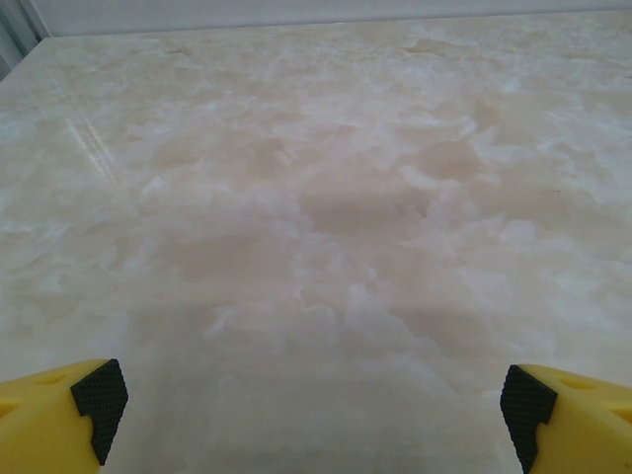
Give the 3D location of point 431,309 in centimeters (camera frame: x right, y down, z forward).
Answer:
(5.4, 3.1, 17.2)

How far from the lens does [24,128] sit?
0.283 m

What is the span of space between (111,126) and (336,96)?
0.540 feet

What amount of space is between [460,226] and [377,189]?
0.163 ft

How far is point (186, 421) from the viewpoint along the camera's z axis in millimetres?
149

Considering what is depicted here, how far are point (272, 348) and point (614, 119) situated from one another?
260 mm

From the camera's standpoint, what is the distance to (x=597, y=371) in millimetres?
151

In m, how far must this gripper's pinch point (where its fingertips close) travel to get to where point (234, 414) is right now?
0.071

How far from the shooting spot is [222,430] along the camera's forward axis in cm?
14.6

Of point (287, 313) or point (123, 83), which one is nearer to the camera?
point (287, 313)

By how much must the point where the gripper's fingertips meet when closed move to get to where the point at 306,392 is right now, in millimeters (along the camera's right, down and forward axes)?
(-2, 26, 59)

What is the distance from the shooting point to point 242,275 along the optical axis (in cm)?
19.0

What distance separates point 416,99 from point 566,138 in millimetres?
99

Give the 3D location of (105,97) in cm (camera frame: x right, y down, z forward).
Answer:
(-16.2, -11.3, 30.5)

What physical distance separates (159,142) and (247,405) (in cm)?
18.8

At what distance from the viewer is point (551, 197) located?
0.209m

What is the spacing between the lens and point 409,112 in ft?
0.874

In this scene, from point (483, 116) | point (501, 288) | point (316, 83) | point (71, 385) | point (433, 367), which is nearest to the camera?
point (71, 385)

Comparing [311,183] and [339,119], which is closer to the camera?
[311,183]

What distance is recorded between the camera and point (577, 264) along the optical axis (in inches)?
7.17

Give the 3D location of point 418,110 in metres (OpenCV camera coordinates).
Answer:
(0.075, -0.090, 0.267)

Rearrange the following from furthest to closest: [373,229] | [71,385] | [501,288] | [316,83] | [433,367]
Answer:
[316,83]
[373,229]
[501,288]
[433,367]
[71,385]

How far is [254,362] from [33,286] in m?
0.123

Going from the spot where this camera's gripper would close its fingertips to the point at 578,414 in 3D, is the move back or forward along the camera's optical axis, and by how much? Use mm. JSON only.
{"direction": "back", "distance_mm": 25}

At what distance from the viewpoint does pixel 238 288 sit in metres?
0.185

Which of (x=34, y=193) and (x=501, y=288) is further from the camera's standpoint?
(x=34, y=193)

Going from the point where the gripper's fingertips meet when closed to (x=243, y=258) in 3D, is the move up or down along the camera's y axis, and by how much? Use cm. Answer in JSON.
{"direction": "up", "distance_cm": 2.5}
